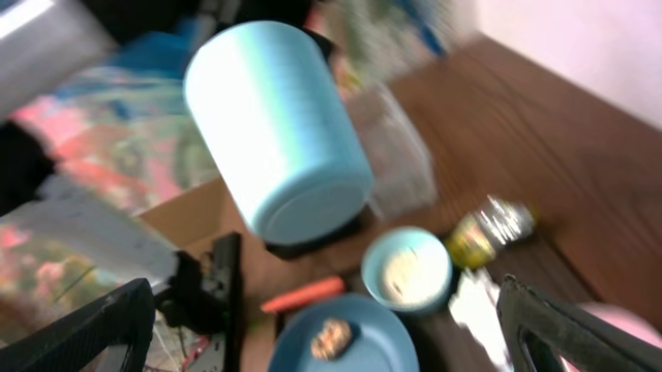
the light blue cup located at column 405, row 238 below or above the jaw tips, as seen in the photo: above
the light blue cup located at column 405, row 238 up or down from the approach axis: down
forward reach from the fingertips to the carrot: 0.329 m
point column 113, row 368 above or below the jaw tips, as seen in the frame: below
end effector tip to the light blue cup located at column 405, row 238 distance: 0.427 m
